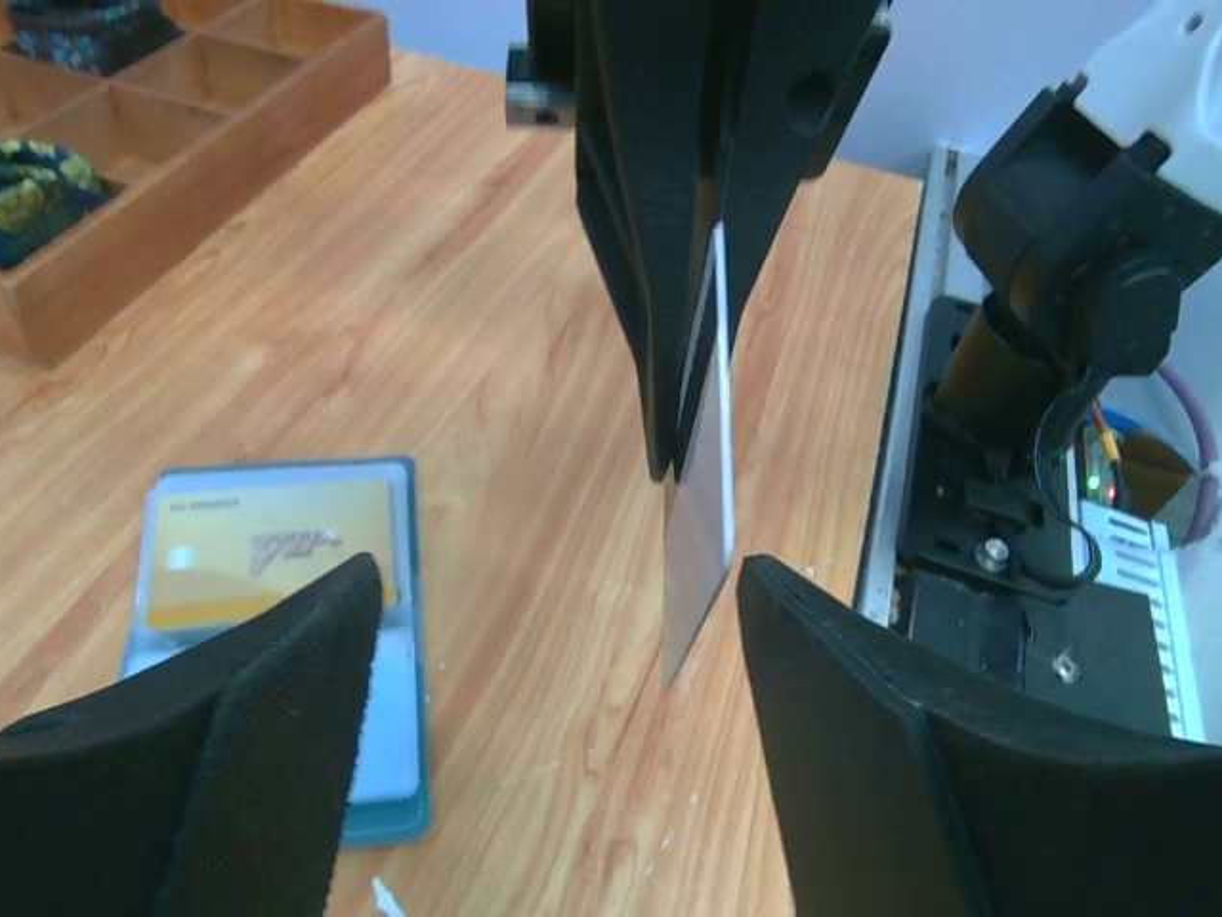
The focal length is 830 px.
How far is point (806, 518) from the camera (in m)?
0.36
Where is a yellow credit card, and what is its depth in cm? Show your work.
Pixel: (245, 539)
Edge pixels: (152, 563), (394, 543)
Size in pixels = sqrt((394 - 152)**2 + (563 - 543)**2) = 243 px
Actual size ~ 8.6 cm
Depth = focal length * actual size / size in pixels = 830 * 8.6 / 243 = 29.4 cm
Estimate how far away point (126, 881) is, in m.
0.06
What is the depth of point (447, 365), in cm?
40.5
